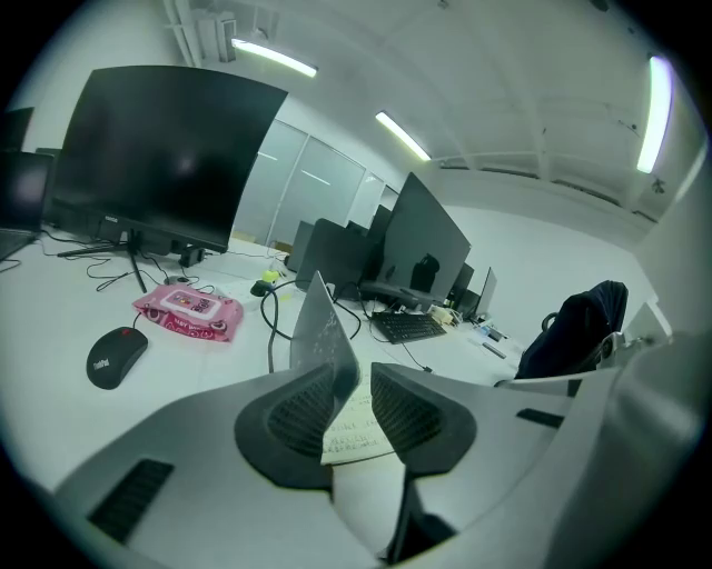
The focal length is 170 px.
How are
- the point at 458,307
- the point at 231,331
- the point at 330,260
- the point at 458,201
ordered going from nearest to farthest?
the point at 231,331 < the point at 330,260 < the point at 458,307 < the point at 458,201

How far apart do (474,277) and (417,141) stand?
3.261m

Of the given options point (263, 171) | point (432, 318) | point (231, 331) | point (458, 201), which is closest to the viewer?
point (231, 331)

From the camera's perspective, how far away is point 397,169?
3396 millimetres

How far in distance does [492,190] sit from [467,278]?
2.889m

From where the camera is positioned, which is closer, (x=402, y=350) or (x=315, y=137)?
(x=402, y=350)

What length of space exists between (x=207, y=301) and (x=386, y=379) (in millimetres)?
332

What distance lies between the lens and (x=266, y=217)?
8.455 feet

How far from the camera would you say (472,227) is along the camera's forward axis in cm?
300.6

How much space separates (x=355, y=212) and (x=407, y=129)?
2.253 metres

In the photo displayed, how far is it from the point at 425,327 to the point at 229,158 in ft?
2.677

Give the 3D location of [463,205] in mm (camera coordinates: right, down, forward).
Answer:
(2418, -1702, 3229)

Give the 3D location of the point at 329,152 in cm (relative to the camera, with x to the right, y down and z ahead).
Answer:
(-46.9, -234.5, 263.8)

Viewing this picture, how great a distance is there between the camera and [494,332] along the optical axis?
121.4cm

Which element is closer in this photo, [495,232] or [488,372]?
[488,372]

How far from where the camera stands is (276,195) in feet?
8.249

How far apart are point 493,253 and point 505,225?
63.9 cm

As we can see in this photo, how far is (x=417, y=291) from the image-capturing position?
688mm

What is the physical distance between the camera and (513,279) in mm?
2277

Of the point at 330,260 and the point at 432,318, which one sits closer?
the point at 330,260

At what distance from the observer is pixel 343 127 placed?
99.15 inches

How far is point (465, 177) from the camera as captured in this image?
3.267m

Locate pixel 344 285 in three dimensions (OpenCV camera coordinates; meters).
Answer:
(-0.042, 0.017, 0.627)
